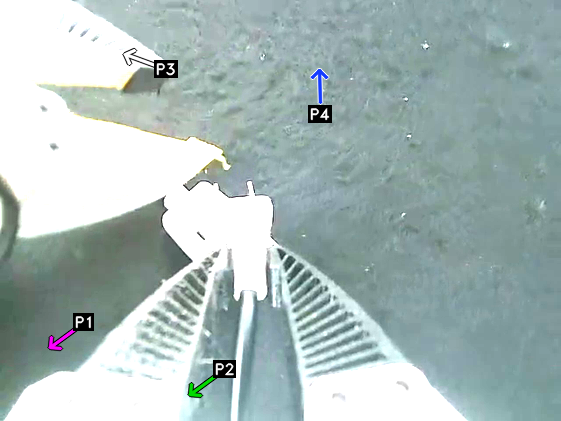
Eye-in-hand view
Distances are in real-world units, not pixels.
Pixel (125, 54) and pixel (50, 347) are 5 inches apart.
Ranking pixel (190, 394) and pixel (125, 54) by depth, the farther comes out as pixel (125, 54).
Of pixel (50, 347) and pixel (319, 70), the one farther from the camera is pixel (319, 70).
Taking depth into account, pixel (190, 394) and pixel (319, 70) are 7 inches apart.
